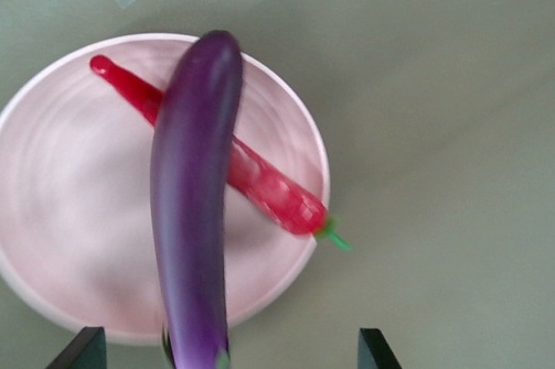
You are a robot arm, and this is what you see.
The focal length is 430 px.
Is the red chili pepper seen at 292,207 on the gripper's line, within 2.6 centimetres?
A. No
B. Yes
A
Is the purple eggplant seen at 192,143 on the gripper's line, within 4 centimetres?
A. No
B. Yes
A
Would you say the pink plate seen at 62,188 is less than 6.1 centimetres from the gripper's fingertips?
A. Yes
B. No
B
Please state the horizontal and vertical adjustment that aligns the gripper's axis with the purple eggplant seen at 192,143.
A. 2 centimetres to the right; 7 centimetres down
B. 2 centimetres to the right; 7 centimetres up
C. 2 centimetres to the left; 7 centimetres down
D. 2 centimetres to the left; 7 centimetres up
D
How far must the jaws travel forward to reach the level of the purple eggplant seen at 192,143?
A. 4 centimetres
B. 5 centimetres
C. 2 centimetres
B
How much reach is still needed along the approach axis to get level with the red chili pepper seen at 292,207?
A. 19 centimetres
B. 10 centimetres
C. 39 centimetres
B
